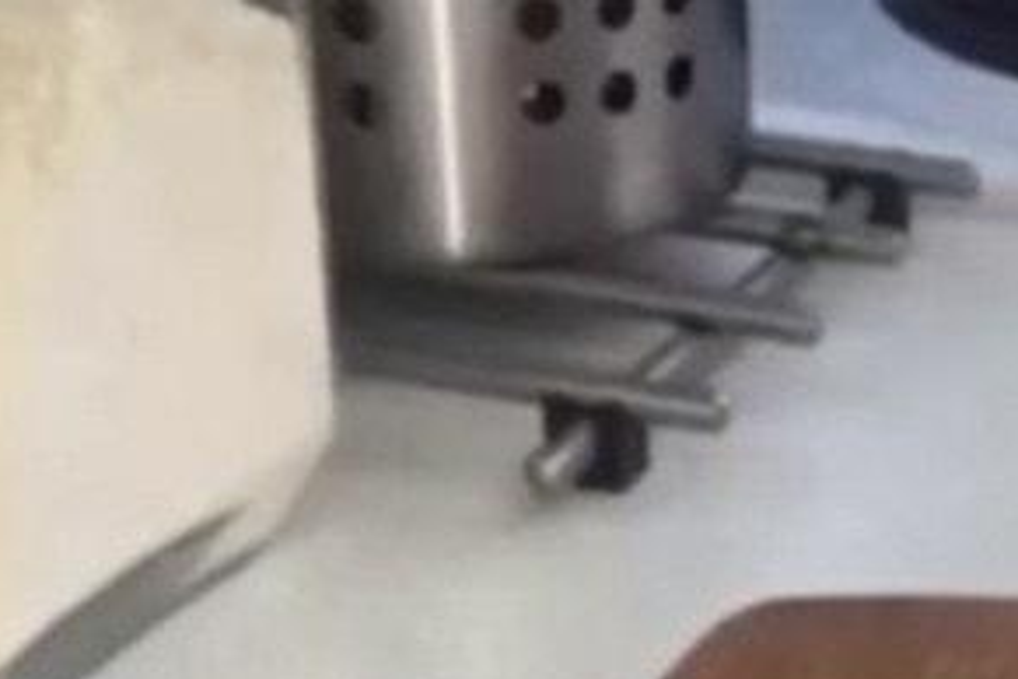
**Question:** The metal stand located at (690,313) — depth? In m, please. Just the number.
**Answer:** 1.29

